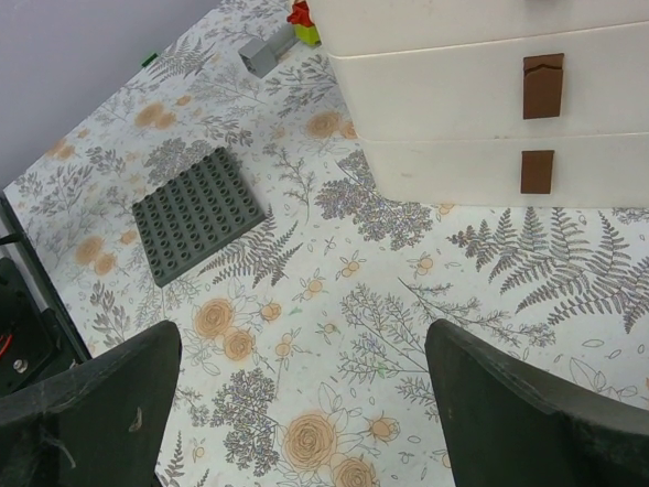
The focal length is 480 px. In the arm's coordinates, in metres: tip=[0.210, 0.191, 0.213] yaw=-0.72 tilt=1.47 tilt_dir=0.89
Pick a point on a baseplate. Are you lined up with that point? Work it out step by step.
Baseplate: pixel (202, 209)
Spot straight below the gripper: (421, 462)
Offset right in the picture ≈ -0.189 m
Offset up in the picture ≈ 0.263 m
Picture right, in the arm's axes = (cos(yaw), sin(yaw)) = (cos(-0.72), sin(-0.72)) = (0.752, -0.659)
Picture up, in the arm's axes = (-sin(yaw), cos(yaw)) = (0.659, 0.752)
Move = offset right × picture right + offset up × picture up = -0.189 × (0.752, -0.659) + 0.263 × (0.659, 0.752) = (0.031, 0.322) m
Goal = tip + move = (0.210, 0.191) + (0.031, 0.322) = (0.241, 0.513) m
Length of the move = √(0.031² + 0.322²) = 0.323 m
Lined up (within 0.02 m)? 0.323 ≥ 0.02, so no
